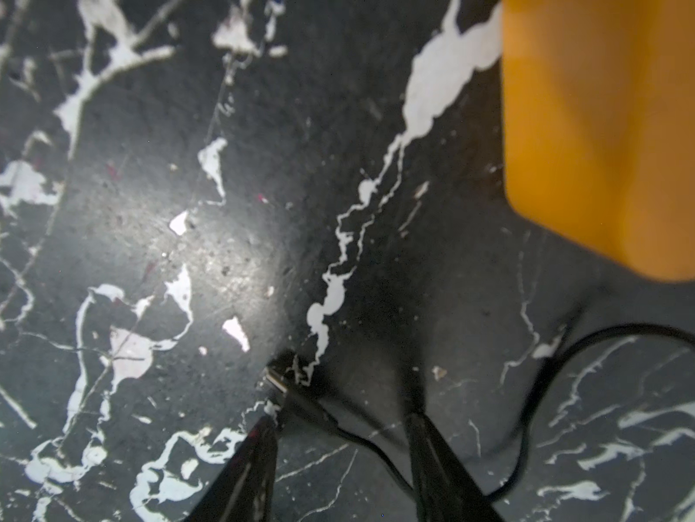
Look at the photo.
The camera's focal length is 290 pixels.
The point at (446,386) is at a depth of 87 mm.
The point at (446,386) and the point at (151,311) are 87 mm apart.
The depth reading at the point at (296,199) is 67 mm.
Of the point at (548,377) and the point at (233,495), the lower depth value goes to the point at (233,495).
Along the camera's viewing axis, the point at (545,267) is 72 mm out.
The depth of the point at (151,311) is 79 mm.
